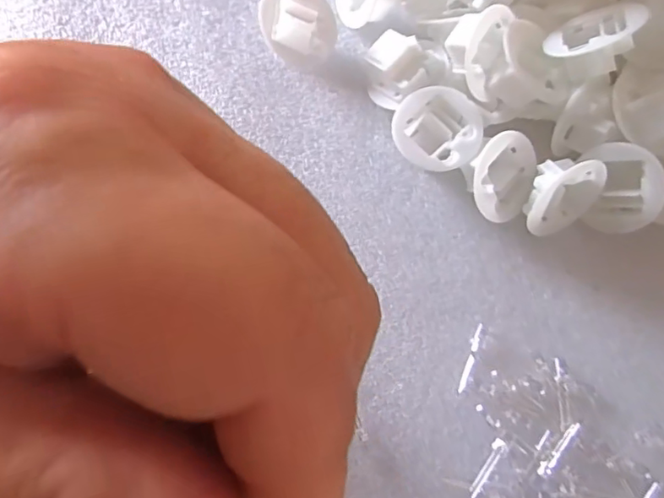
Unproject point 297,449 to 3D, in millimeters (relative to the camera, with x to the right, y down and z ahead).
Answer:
(-4, 23, 64)

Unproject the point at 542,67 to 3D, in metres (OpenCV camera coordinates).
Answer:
(0.078, -0.067, 0.205)

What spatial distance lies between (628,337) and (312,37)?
0.543 feet

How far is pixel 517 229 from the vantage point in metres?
0.212

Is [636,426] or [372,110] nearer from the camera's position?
[636,426]

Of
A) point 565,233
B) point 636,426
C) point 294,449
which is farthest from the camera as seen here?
point 565,233

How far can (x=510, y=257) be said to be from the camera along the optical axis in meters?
0.209

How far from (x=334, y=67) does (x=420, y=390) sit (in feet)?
0.437

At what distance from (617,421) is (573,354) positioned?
0.026 meters

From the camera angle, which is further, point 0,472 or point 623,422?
point 623,422

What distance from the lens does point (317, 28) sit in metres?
0.220

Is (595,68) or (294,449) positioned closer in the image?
(294,449)

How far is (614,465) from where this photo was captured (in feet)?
0.609

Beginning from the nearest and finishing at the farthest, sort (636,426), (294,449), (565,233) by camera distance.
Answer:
(294,449) < (636,426) < (565,233)

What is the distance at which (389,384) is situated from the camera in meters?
0.195

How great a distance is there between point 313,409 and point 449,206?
0.163 metres

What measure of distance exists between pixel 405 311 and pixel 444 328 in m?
0.016

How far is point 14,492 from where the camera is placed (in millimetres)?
68

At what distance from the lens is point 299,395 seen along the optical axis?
61 millimetres

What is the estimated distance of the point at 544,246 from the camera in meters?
0.211

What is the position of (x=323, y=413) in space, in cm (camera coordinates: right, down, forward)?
(-0.1, 1.9, 6.4)

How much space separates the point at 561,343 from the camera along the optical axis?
20.0 cm
